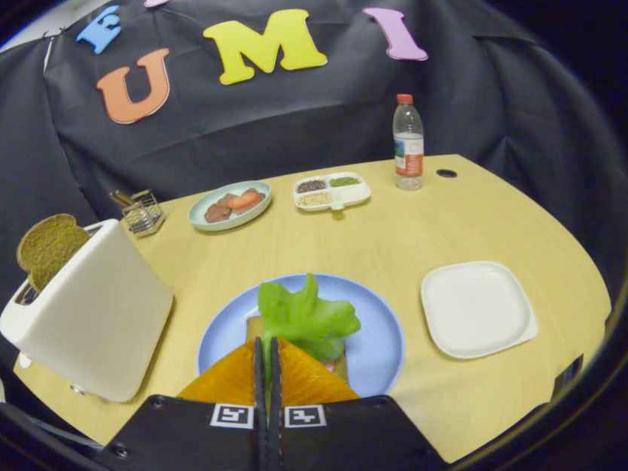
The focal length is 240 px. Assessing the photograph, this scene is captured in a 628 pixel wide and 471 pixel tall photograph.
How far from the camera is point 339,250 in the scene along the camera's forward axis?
1.188 feet

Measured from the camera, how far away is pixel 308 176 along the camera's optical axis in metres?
0.637

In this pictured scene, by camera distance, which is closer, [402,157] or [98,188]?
[402,157]

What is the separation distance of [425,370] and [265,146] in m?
0.769

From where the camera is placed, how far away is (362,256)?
1.127 ft

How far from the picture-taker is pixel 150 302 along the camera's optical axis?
232mm

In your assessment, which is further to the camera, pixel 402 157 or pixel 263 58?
pixel 263 58

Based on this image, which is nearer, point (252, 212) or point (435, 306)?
point (435, 306)

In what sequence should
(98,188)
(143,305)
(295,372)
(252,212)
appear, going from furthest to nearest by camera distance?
(98,188) > (252,212) > (143,305) > (295,372)

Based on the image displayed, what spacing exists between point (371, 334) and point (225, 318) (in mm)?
161

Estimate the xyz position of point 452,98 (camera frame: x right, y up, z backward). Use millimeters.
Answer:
(551, 577, -640)

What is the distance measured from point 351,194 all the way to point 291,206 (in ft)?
0.425

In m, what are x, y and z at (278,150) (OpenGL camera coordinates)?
(-0.108, 0.316, -0.736)

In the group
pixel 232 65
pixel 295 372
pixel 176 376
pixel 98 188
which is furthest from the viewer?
pixel 98 188

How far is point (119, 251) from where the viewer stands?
0.649 ft

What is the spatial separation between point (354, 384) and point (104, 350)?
0.237 meters

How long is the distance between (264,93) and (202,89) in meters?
0.204

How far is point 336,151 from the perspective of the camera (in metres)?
0.763

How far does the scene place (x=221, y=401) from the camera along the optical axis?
66 millimetres

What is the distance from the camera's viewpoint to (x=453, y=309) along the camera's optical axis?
231 mm

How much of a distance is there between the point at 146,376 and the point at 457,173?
0.781 meters

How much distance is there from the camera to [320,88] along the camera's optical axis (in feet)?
2.076

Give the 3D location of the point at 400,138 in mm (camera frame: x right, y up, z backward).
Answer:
(185, 224, -438)
